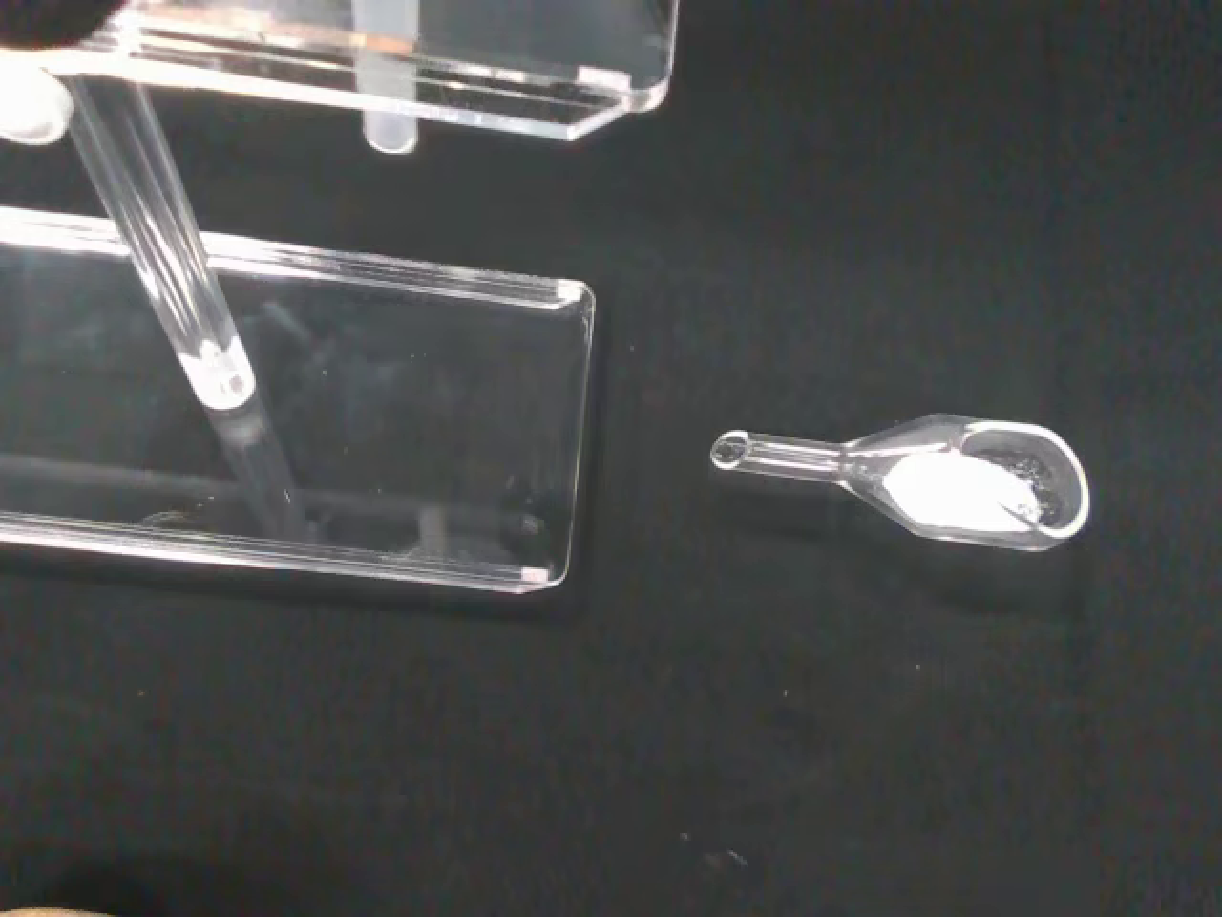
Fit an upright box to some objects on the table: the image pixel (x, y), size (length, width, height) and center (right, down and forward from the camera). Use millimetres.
1. glass weighing funnel: [1014, 486], [107, 33, 15], [84, 5, 336] mm

